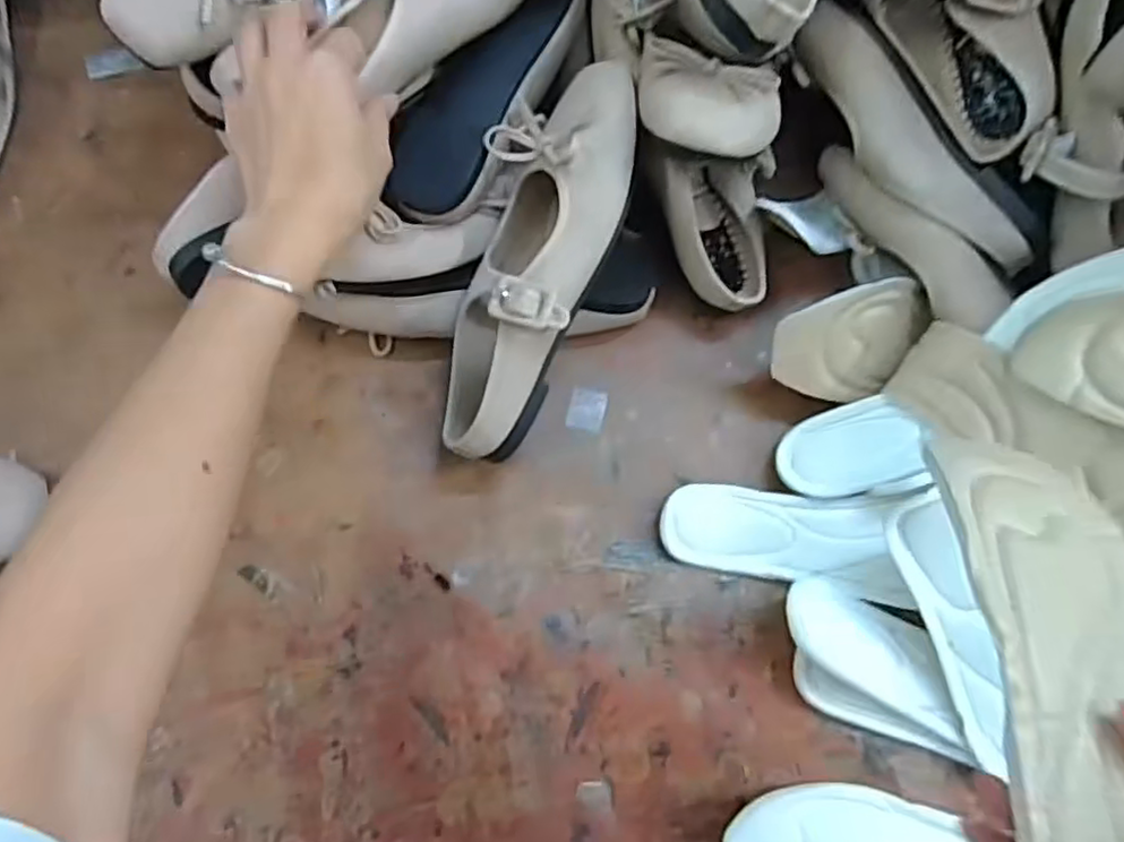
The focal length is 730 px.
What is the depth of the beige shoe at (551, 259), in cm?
43.1
